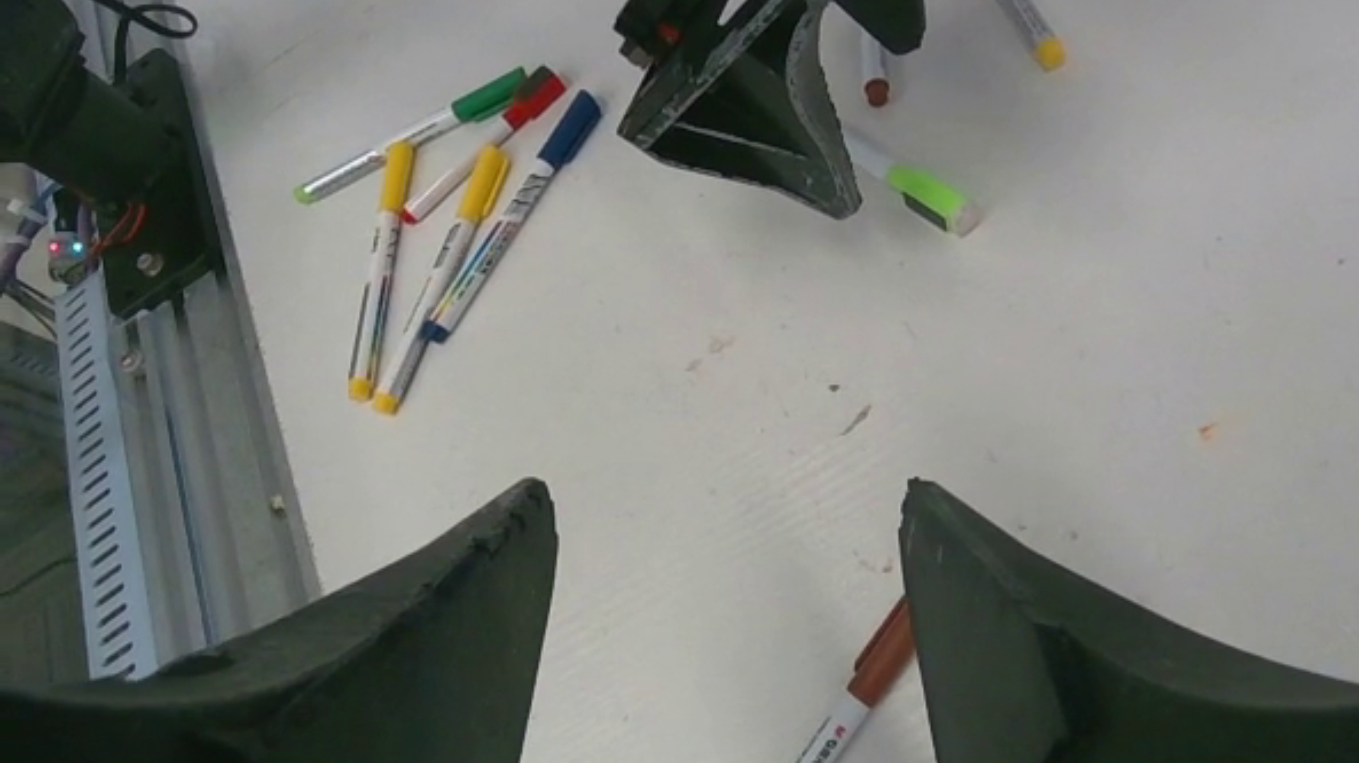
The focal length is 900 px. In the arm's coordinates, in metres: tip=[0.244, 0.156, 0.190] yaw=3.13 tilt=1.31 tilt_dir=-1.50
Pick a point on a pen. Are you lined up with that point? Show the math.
Pen: at (883, 658)
Going straight down, the gripper lands at: (886, 641)
Offset right in the image ≈ -0.001 m
Offset up in the image ≈ -0.006 m
Image right, in the arm's axes = (cos(yaw), sin(yaw)) = (cos(3.13), sin(3.13)) = (-1.000, 0.012)
Image up, in the arm's axes = (-sin(yaw), cos(yaw)) = (-0.012, -1.000)
Move = offset right × image right + offset up × image up = -0.001 × (-1.000, 0.012) + (-0.006) × (-0.012, -1.000) = (0.001, 0.006) m
New position = tip + move = (0.244, 0.156) + (0.001, 0.006) = (0.245, 0.162) m
Length of the move = √(0.001² + 0.006²) = 0.006 m
Lined up (within 0.02 m)? 0.006 < 0.02, so yes
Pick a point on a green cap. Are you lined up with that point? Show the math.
Green cap: at (486, 101)
Going straight down, the gripper lands at: (886, 641)
Offset right in the image ≈ -0.183 m
Offset up in the image ≈ 0.274 m
Image right, in the arm's axes = (cos(yaw), sin(yaw)) = (cos(3.13), sin(3.13)) = (-1.000, 0.012)
Image up, in the arm's axes = (-sin(yaw), cos(yaw)) = (-0.012, -1.000)
Move = offset right × image right + offset up × image up = -0.183 × (-1.000, 0.012) + 0.274 × (-0.012, -1.000) = (0.180, -0.276) m
New position = tip + move = (0.244, 0.156) + (0.180, -0.276) = (0.424, -0.120) m
Length of the move = √(0.180² + (-0.276)²) = 0.330 m
Lined up (within 0.02 m)? 0.330 ≥ 0.02, so no
